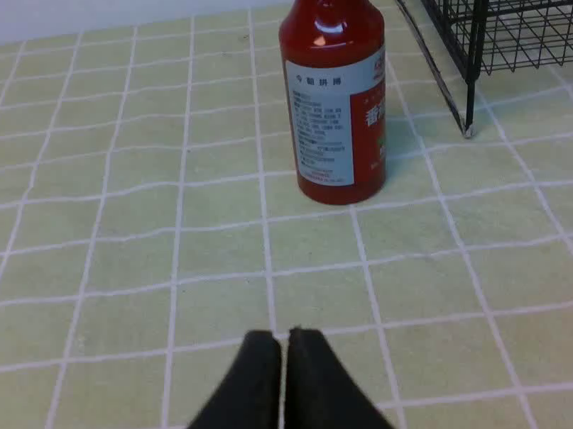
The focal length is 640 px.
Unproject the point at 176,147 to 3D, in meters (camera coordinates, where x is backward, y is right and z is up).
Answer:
(-0.413, -0.071, 0.044)

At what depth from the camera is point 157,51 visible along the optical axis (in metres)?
0.51

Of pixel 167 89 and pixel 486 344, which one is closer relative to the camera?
pixel 486 344

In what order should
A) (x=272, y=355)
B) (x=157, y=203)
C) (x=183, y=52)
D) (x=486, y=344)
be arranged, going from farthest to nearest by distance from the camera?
1. (x=183, y=52)
2. (x=157, y=203)
3. (x=486, y=344)
4. (x=272, y=355)

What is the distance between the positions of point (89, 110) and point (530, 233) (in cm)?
30.6

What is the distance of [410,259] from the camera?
322 millimetres

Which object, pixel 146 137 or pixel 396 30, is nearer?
pixel 146 137

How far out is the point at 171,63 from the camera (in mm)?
497

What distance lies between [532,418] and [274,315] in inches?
4.62

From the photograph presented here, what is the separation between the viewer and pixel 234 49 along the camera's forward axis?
502 millimetres

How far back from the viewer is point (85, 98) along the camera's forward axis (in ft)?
1.54

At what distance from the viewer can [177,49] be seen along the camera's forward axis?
0.51 metres

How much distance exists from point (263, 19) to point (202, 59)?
0.247ft

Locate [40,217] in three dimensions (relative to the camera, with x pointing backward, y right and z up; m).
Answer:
(-0.374, -0.145, -0.002)

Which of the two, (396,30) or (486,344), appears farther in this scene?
(396,30)

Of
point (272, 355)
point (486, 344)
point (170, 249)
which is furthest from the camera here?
point (170, 249)

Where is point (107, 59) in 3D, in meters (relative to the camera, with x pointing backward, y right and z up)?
(-0.511, -0.143, 0.124)

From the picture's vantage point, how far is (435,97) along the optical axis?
0.43m

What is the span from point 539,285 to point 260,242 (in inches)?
5.45

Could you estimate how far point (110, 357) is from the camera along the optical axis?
295 millimetres

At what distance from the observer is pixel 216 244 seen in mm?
343

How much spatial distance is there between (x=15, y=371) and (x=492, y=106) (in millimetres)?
314

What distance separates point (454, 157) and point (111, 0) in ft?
1.07
